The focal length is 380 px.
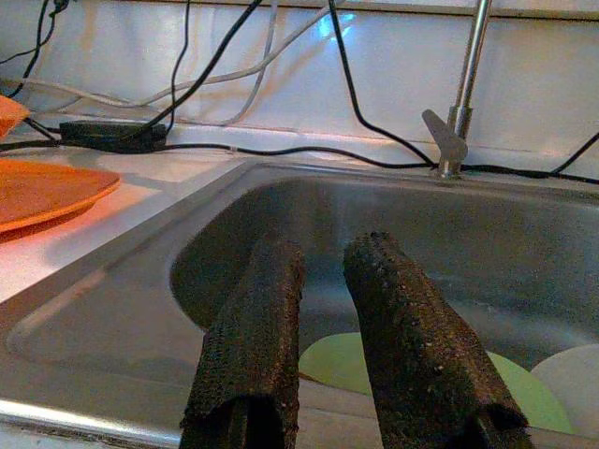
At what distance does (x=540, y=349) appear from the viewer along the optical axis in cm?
42.4

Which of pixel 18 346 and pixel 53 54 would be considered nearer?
pixel 18 346

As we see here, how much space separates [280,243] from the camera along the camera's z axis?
0.323ft

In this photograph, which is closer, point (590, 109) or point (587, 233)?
point (587, 233)

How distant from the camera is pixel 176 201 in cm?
32.1

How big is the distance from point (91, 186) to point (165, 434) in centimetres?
23.8

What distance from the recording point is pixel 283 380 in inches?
2.36

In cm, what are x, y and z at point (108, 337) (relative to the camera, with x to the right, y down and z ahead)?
(-7.3, 4.6, 14.1)

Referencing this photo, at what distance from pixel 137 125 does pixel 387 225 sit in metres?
0.373

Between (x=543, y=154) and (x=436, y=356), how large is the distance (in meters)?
0.559

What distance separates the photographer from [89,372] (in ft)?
0.396

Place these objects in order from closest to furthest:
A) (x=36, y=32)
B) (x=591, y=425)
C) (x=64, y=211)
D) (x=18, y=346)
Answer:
(x=18, y=346)
(x=64, y=211)
(x=591, y=425)
(x=36, y=32)

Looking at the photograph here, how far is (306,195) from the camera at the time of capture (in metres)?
0.451

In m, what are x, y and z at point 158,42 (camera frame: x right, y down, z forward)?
(-0.204, -0.252, 0.533)

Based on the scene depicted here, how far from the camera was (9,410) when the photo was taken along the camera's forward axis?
0.106m

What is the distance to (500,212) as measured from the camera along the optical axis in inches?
17.47

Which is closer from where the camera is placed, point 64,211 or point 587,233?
point 64,211

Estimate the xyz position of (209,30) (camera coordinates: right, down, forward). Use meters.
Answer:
(-0.127, -0.260, 0.515)

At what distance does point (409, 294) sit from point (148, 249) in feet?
0.606

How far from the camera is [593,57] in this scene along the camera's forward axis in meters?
0.465

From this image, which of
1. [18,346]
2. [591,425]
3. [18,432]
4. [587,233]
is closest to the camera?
[18,432]

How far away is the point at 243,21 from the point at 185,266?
0.334 m
